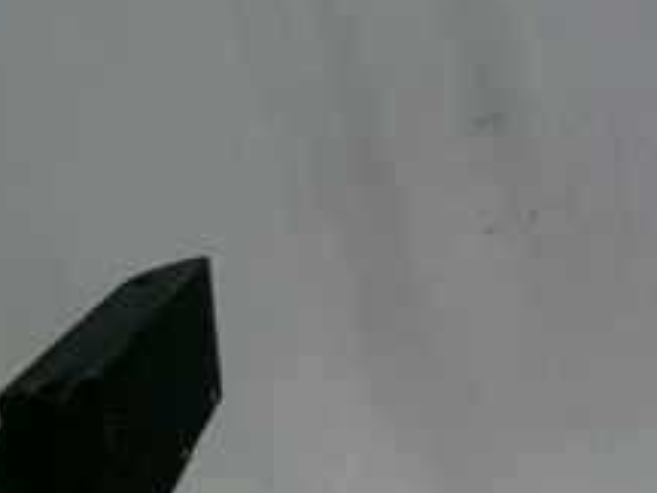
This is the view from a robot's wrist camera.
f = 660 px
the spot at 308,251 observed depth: 6.5 inches
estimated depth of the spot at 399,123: 6.1 inches
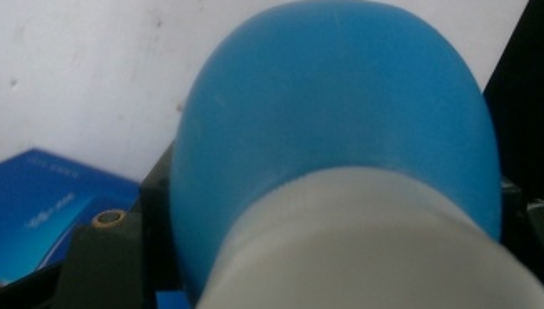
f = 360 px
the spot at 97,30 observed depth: 12.3 inches
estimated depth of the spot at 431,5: 11.8 inches
